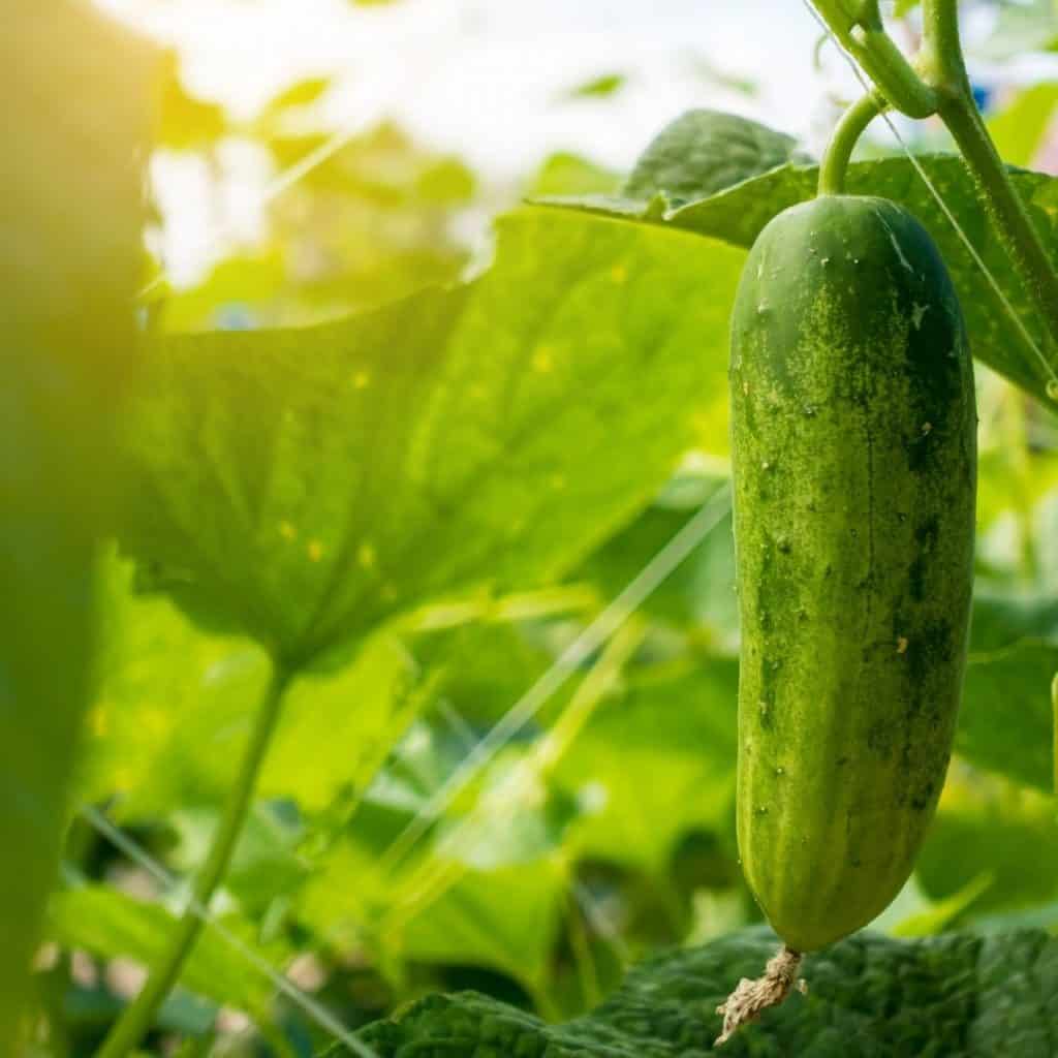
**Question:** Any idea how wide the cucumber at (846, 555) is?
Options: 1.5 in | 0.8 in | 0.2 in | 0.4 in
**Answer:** 1.5 in

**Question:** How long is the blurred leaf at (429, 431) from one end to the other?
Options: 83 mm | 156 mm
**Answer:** 156 mm

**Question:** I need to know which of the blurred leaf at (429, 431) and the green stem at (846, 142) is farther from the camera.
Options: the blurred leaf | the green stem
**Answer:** the blurred leaf

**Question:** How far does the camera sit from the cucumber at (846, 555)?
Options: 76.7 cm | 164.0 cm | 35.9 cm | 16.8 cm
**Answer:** 35.9 cm

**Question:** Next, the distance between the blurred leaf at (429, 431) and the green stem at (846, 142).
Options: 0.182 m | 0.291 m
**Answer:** 0.182 m

